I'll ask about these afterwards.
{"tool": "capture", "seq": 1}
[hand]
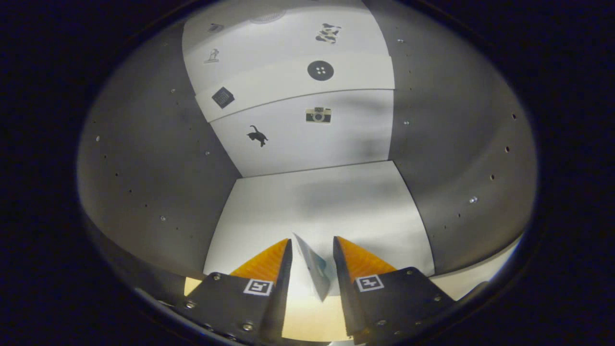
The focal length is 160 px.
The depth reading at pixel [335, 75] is 0.199 m.
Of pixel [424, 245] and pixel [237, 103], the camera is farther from pixel [237, 103].
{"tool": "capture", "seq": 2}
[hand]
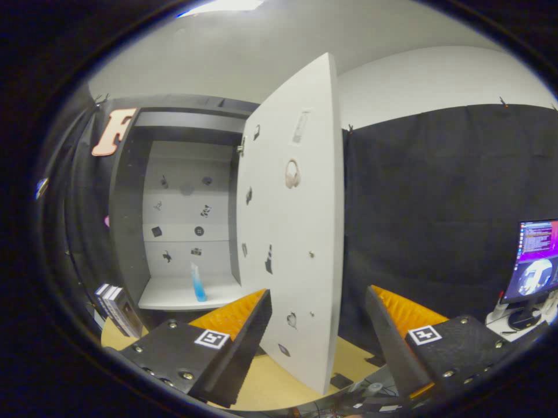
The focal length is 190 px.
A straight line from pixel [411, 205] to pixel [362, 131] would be 0.768 m long.
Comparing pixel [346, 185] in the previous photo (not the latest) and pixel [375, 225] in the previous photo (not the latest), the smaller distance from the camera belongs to pixel [375, 225] in the previous photo (not the latest).
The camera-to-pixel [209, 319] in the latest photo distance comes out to 0.097 m.
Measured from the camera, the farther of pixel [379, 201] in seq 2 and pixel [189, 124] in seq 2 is pixel [379, 201] in seq 2.
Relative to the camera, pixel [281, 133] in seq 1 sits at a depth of 0.285 m.
